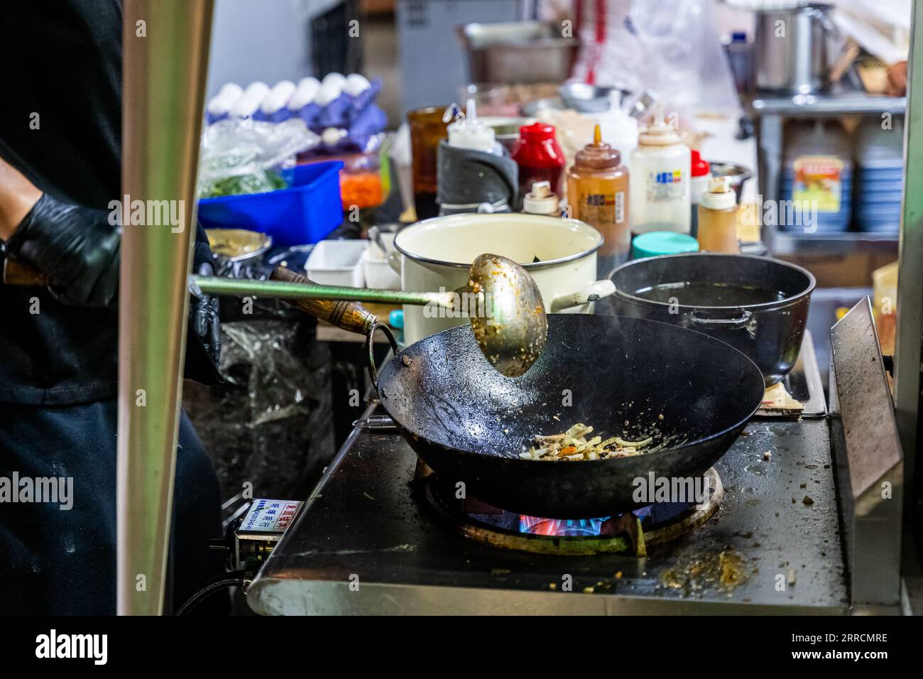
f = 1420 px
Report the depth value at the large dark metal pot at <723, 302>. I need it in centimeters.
Roughly 165.5 cm.
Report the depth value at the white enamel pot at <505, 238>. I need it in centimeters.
Roughly 172.3 cm.
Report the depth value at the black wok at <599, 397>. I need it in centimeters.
Roughly 150.8 cm.
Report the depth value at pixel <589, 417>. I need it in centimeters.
Roughly 150.4 cm.
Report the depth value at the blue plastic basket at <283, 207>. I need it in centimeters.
Roughly 225.2 cm.
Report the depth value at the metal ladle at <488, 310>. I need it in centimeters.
Roughly 130.7 cm.
